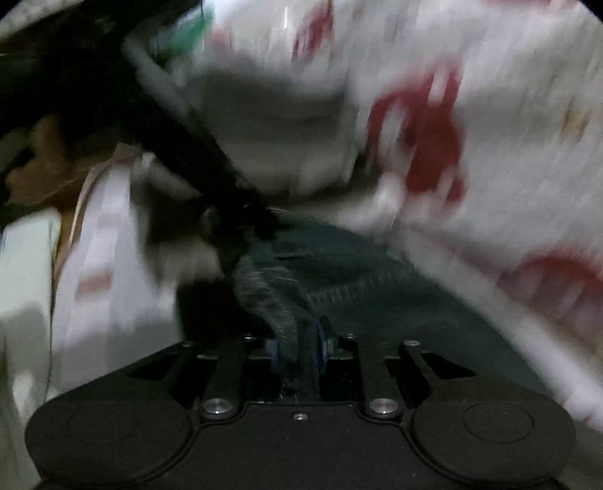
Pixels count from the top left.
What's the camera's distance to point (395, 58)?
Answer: about 0.369 meters
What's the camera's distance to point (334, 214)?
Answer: about 0.398 meters
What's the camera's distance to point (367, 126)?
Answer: about 0.466 meters
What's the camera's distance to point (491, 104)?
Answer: about 0.252 meters
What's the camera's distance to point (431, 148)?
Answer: about 0.363 meters
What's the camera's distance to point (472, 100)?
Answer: about 0.274 meters
